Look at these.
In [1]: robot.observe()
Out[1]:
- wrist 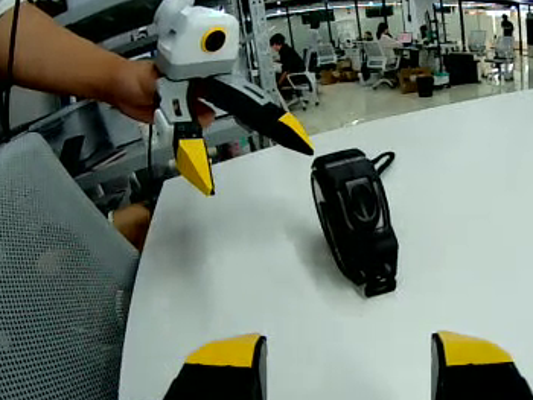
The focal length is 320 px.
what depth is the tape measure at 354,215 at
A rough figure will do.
0.21 m
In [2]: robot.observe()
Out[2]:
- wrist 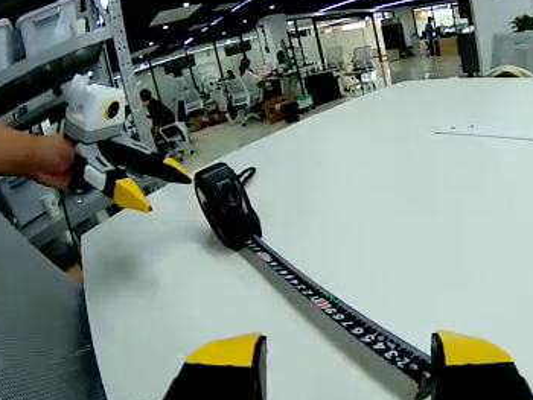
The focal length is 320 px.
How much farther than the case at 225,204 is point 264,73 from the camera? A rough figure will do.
5.02 m
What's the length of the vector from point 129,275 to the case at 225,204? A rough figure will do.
0.17 m
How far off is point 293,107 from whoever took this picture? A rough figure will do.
4.46 m
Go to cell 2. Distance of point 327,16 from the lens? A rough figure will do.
5.10 m
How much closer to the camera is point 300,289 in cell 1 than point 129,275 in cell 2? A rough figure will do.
0.14 m
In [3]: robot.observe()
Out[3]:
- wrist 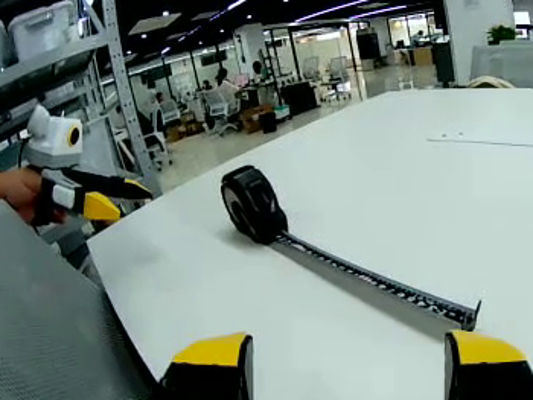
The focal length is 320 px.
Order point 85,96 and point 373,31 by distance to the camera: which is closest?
point 85,96
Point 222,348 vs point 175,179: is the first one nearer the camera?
yes
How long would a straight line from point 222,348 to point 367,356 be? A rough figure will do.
0.14 m
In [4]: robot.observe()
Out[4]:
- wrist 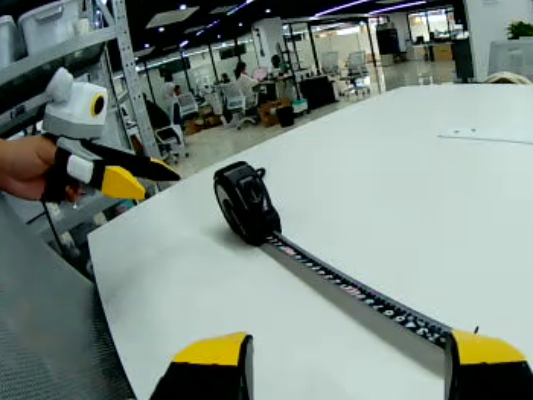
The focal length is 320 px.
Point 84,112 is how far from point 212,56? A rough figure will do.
5.72 m
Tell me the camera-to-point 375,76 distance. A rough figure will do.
4.75 m
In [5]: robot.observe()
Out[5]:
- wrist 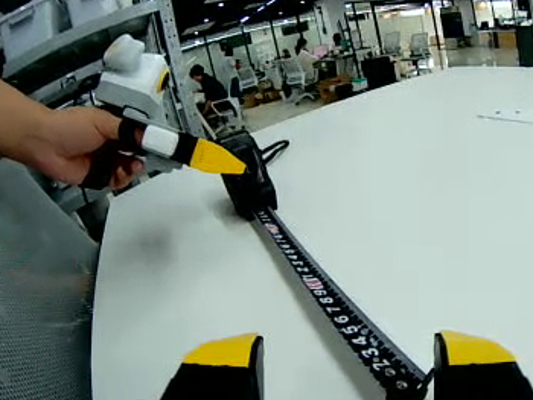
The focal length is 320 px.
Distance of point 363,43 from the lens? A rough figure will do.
4.89 m
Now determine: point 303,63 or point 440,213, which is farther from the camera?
point 303,63
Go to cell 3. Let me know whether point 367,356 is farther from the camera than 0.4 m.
no
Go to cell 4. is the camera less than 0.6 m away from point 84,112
yes
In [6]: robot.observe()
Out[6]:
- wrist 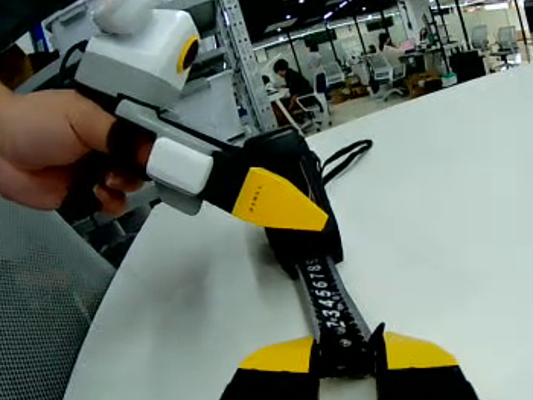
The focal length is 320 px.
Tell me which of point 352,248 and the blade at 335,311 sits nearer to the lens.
the blade at 335,311
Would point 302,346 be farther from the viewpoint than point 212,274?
no
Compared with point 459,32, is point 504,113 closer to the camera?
yes
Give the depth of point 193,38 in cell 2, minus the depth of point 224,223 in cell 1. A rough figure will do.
5.05 m
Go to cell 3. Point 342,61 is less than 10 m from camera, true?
yes
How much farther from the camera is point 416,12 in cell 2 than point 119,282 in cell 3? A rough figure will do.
4.18 m
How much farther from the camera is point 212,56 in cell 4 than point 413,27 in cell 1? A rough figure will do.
0.86 m
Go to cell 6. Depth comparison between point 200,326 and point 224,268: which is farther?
point 224,268
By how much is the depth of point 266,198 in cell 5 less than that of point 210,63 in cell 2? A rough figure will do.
5.23 m
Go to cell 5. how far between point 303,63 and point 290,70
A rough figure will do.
0.27 m
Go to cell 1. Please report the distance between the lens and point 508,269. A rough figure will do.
0.18 m
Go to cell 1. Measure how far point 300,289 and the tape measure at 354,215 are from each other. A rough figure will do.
0.08 m
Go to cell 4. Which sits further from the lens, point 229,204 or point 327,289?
point 229,204
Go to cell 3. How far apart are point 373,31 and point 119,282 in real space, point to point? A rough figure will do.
6.01 m
